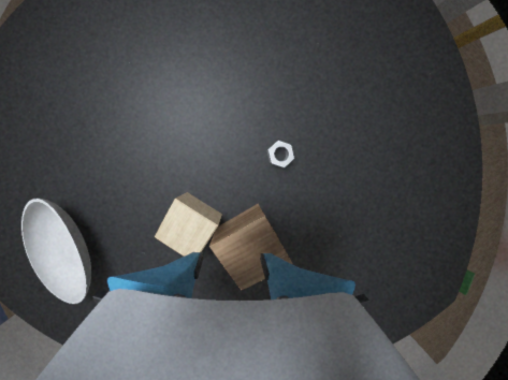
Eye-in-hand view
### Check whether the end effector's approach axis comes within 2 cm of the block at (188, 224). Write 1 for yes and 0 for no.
0

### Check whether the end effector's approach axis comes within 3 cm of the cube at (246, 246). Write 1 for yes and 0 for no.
1

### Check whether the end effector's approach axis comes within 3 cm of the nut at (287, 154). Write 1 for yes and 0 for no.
0

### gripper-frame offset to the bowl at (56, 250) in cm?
23.5 cm to the left / 4.7 cm down / 4.6 cm forward.

